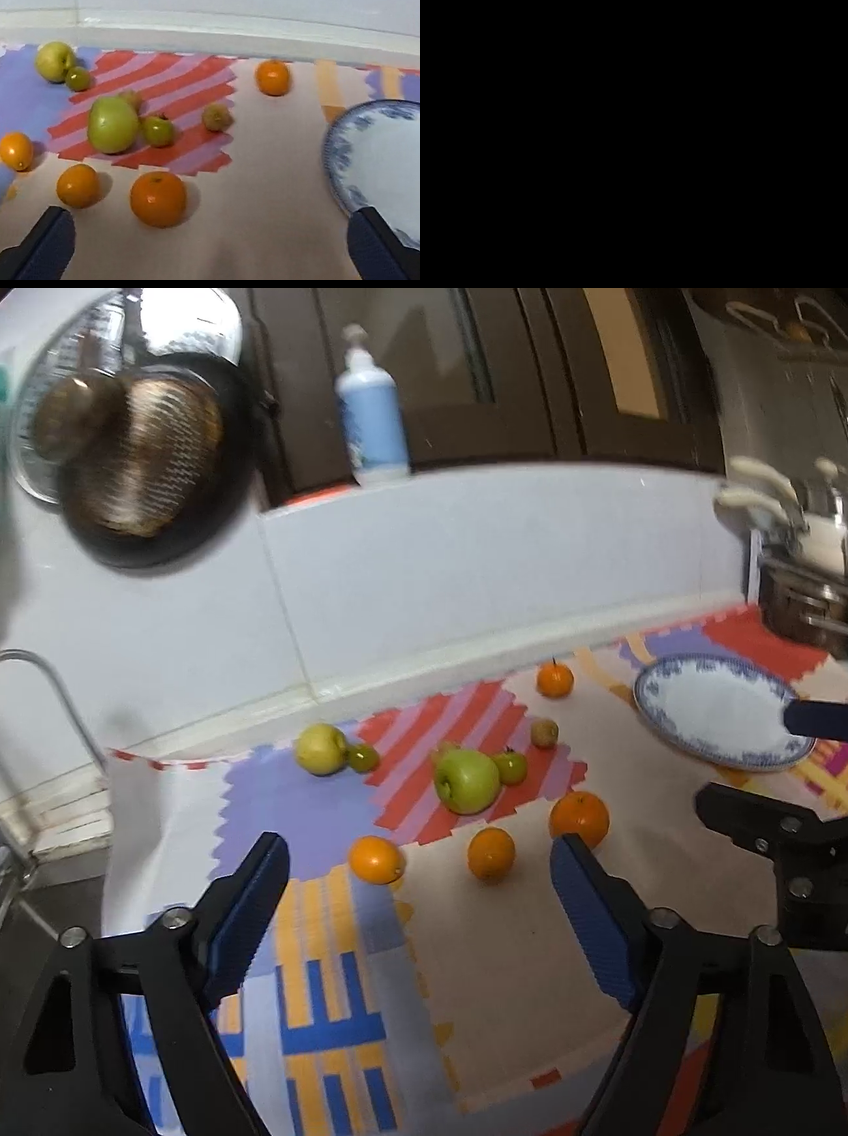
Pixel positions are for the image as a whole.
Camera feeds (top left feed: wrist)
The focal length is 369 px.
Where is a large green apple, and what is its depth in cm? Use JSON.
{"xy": [114, 124], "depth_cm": 29.8}
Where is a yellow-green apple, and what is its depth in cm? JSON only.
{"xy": [55, 62], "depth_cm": 39.0}
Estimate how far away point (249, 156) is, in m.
0.323
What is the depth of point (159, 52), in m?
0.454
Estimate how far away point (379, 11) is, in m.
0.410
